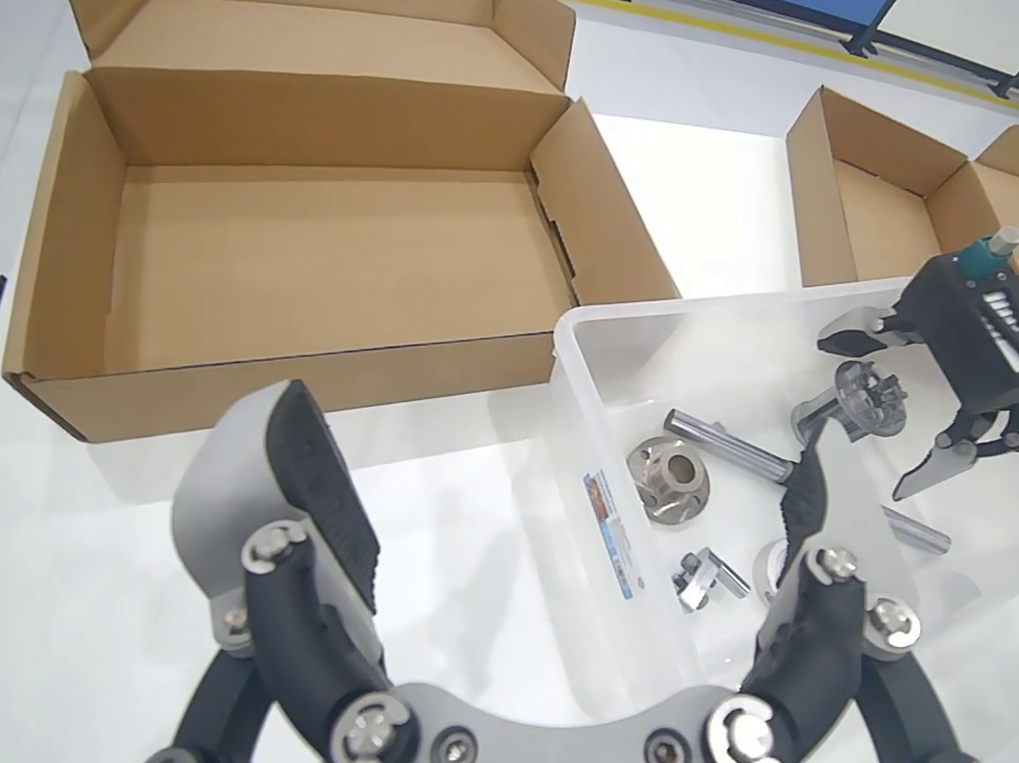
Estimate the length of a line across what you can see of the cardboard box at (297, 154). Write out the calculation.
True size ≈ 33.2 cm
Edge pixels: (38, 189), (589, 115)
Apparent size = √((589 − 38)² + (189 − 115)²) = 556 px
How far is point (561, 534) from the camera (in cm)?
29.4
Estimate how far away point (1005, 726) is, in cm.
29.6
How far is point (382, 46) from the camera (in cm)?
39.0
